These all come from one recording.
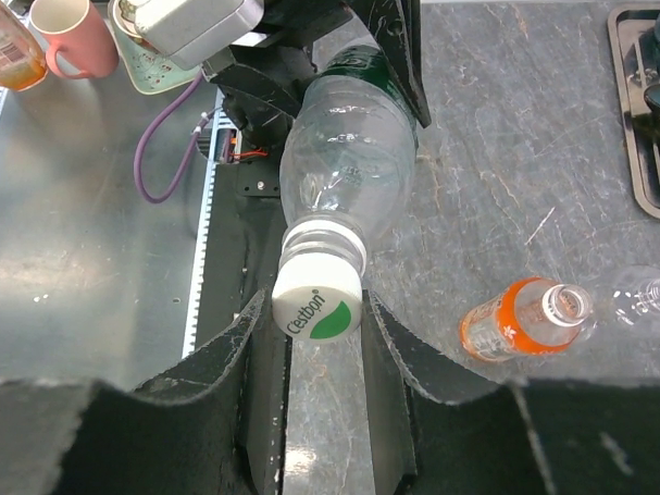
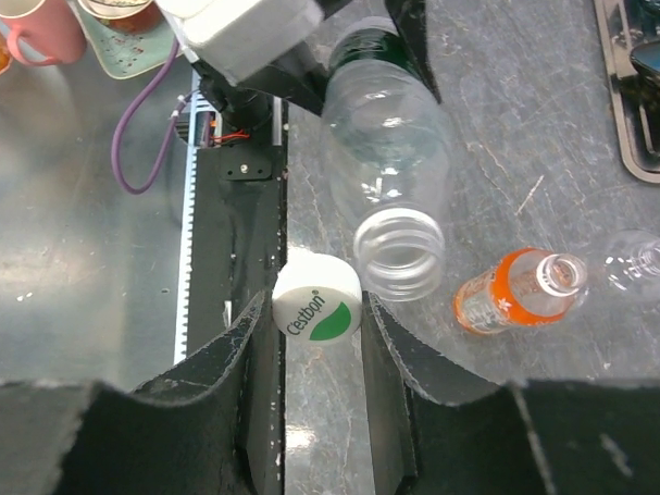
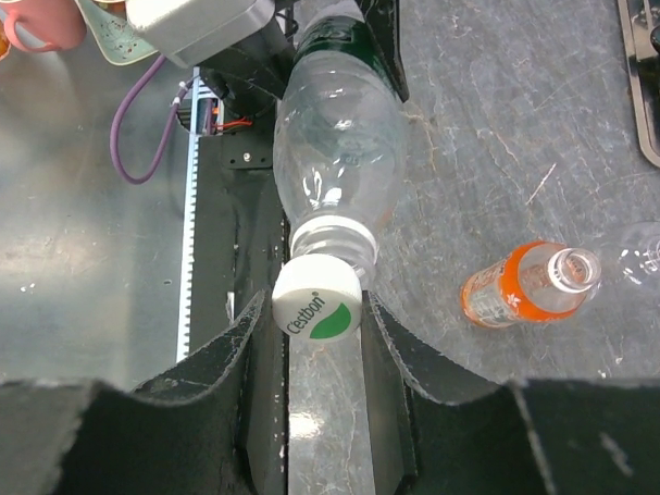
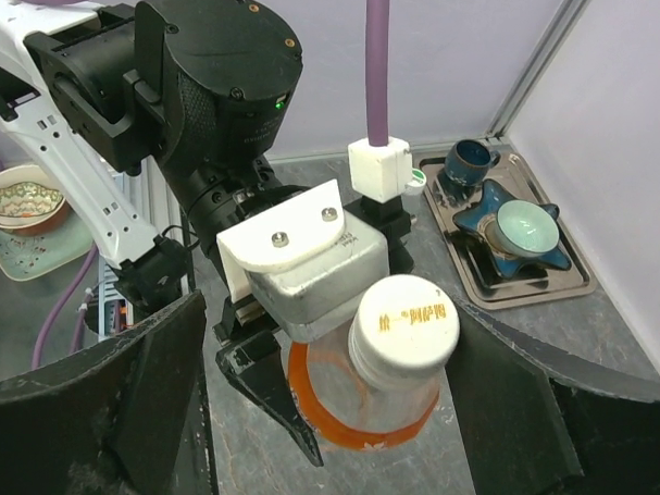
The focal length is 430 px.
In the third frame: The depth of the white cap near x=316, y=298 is 0.13 m.
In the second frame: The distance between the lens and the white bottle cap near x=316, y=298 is 0.13 m.
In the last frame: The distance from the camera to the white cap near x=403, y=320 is 0.11 m.
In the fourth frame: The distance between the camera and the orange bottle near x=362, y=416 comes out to 0.15 m.
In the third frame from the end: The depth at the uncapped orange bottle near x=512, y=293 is 0.34 m.
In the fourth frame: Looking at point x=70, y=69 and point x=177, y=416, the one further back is point x=70, y=69.
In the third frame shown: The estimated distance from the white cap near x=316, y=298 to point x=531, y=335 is 0.43 m.
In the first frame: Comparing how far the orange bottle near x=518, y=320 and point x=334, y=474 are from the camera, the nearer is the orange bottle near x=518, y=320.
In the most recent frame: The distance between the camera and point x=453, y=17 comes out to 0.72 m.
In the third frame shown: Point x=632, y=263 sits 0.36 m from the camera.
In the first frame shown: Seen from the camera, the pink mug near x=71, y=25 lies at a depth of 0.59 m.
